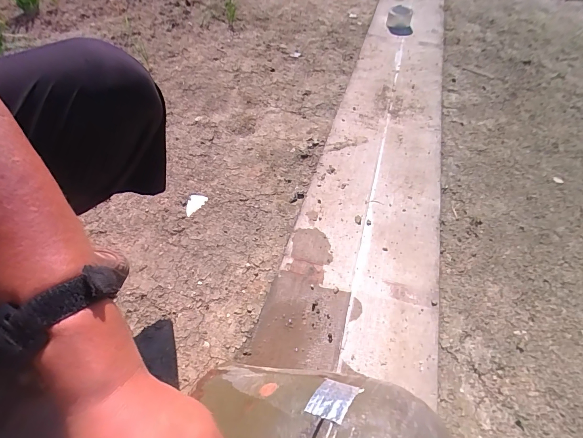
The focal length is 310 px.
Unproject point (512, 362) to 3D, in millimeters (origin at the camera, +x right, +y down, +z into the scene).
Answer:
(351, 228, 501)

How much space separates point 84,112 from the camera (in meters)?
0.32

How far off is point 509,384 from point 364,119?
69.1cm

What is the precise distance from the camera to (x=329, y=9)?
4.328 ft

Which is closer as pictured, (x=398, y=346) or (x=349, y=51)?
(x=398, y=346)

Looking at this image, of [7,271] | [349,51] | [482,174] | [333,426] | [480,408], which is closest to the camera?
[7,271]

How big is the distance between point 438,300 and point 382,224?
0.18 m

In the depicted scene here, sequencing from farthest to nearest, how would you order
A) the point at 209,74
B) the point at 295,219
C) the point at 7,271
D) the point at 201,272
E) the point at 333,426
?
1. the point at 209,74
2. the point at 295,219
3. the point at 201,272
4. the point at 333,426
5. the point at 7,271

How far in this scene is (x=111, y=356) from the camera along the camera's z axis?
0.21 m

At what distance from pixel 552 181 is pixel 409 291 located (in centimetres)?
49.2

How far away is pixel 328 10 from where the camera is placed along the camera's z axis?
4.345 ft

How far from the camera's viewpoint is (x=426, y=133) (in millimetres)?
854

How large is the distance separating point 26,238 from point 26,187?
0.04m

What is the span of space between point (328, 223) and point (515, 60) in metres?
1.00

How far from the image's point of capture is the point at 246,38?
48.56 inches

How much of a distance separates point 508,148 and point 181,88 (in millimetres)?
963

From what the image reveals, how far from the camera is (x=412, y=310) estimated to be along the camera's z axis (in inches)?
21.74

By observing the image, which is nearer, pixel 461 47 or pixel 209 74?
pixel 209 74

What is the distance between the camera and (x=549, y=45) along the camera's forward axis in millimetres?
1165

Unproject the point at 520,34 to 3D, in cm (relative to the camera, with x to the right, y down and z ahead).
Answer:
(87.8, -70.5, 120.6)

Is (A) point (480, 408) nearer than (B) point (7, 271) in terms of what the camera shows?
No

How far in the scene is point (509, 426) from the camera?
44.6 centimetres

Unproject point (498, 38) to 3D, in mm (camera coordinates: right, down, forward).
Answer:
(779, -680, 1186)
